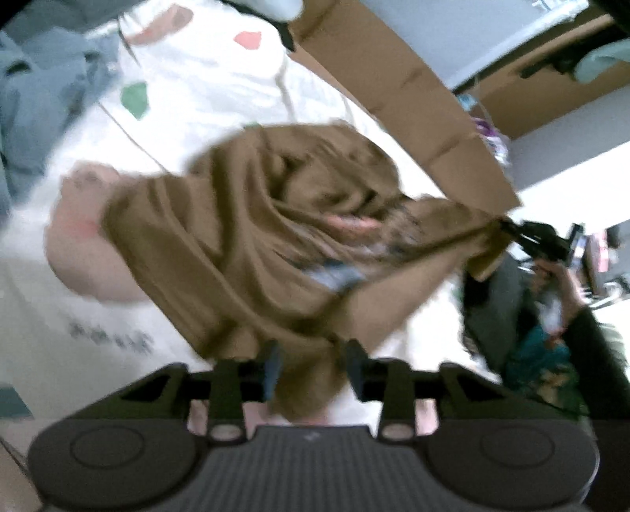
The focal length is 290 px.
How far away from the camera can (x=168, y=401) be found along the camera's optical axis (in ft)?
0.227

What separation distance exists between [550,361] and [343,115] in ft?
2.609

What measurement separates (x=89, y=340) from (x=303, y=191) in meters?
0.319

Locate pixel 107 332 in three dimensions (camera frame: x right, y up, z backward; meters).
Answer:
(-0.222, -0.060, -0.250)

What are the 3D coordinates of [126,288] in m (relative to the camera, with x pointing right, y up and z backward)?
(-0.208, -0.013, -0.274)

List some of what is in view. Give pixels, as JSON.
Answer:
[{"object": "brown garment", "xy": [252, 236]}]

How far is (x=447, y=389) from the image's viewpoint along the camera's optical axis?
0.254 ft

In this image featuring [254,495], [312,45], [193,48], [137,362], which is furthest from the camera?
[312,45]

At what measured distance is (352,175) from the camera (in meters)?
0.418

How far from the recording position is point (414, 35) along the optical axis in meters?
0.503

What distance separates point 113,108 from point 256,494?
0.464 m

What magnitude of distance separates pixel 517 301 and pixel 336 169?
0.613 metres

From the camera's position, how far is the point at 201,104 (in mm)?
382

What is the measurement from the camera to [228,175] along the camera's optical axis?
0.299m

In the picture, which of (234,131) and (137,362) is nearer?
(137,362)

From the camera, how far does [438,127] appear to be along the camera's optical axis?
607 mm

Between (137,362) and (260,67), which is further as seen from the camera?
(260,67)

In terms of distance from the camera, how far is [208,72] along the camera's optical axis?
0.400 meters
